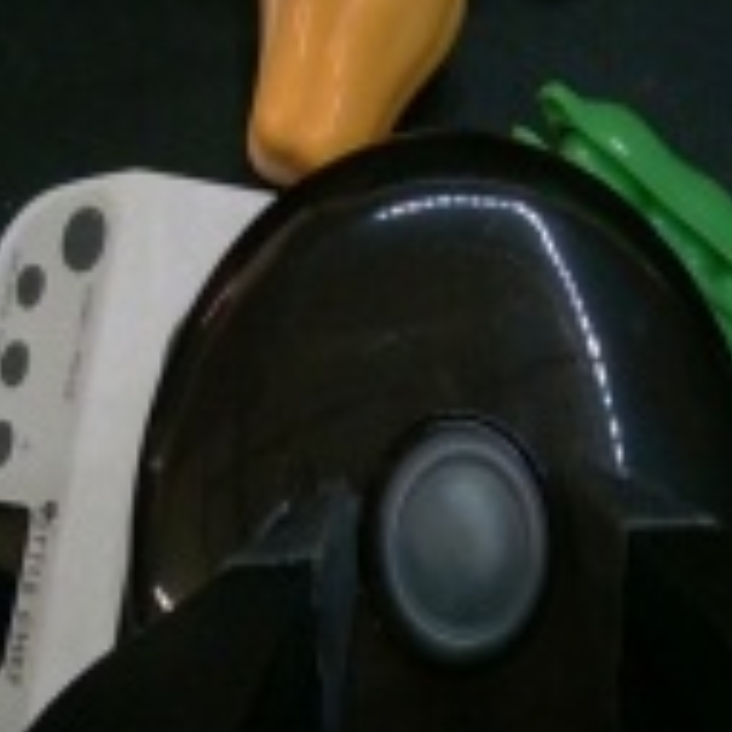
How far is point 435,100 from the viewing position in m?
0.257

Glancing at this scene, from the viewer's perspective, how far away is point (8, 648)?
0.706ft

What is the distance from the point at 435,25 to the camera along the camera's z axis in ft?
0.773

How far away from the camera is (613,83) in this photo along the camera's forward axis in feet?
0.839

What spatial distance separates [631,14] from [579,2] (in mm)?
15

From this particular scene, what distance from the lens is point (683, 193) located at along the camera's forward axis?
0.224 metres

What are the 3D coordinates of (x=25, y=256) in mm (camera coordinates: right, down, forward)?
(-88, -21, 241)

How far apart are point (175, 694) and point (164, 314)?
14.9 cm

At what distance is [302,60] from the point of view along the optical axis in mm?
231

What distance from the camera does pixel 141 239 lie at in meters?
0.233

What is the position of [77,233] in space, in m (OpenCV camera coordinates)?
(-0.074, -0.026, 0.239)

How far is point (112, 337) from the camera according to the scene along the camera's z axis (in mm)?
227
